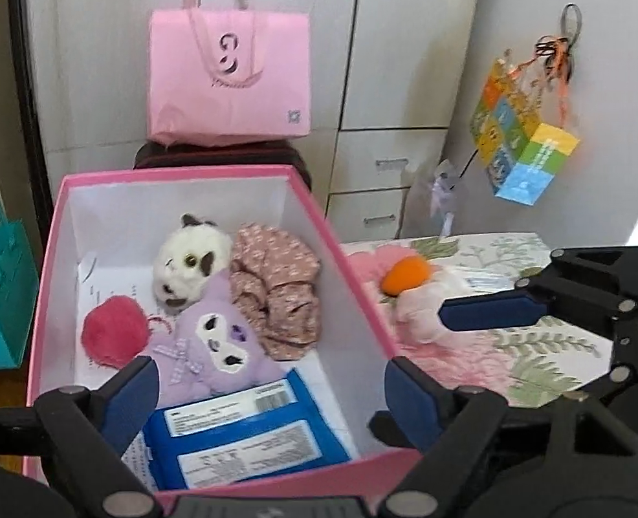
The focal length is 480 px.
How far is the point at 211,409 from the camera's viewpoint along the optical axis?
12.58 inches

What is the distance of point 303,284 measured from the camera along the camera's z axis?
1.242ft

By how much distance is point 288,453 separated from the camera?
303 mm

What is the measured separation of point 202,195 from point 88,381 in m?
0.187

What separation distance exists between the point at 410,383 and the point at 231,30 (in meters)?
0.885

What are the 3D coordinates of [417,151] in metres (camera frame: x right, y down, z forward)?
(0.278, -0.300, 1.317)

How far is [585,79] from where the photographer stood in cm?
82.1

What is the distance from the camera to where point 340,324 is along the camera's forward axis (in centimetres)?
34.7

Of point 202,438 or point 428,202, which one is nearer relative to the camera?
point 202,438

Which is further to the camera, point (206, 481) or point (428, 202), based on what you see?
point (428, 202)

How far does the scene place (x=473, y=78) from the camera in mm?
1187

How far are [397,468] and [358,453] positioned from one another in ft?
0.334

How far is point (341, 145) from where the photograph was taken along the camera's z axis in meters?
1.212

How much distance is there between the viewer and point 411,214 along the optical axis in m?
1.400

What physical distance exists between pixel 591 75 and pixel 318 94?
2.042ft

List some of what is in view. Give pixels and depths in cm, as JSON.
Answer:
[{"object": "pink box", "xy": [364, 319], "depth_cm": 30.9}, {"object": "pale plush", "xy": [417, 312], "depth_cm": 41.3}, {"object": "purple plush", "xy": [209, 348], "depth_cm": 34.0}, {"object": "blue wipes pack", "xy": [246, 438], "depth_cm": 30.7}, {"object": "floral bedspread", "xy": [514, 364], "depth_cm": 43.2}, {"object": "orange ball", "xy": [406, 274], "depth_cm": 46.9}]

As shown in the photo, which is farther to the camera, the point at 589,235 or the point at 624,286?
the point at 589,235

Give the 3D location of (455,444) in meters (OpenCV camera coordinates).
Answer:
(0.024, 0.032, 0.077)
